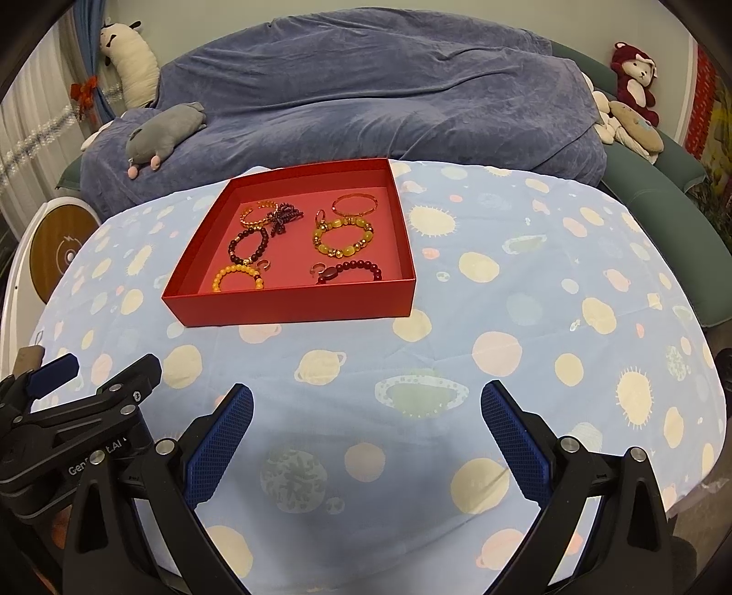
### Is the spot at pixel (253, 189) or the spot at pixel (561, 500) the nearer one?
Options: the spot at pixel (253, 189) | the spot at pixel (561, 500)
the spot at pixel (561, 500)

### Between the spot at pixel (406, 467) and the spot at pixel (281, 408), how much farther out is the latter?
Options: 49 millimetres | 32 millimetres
32 millimetres

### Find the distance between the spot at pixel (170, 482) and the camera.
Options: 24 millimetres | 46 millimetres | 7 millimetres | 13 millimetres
46 millimetres

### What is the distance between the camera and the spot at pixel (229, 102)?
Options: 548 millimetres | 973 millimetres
973 millimetres

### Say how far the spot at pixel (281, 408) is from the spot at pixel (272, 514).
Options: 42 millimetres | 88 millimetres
88 millimetres

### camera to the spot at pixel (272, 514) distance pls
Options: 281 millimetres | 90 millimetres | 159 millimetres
159 millimetres

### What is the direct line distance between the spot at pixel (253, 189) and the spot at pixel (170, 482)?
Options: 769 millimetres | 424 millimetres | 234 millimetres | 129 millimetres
424 millimetres

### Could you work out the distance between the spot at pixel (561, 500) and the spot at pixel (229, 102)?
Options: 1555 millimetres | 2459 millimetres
1555 millimetres

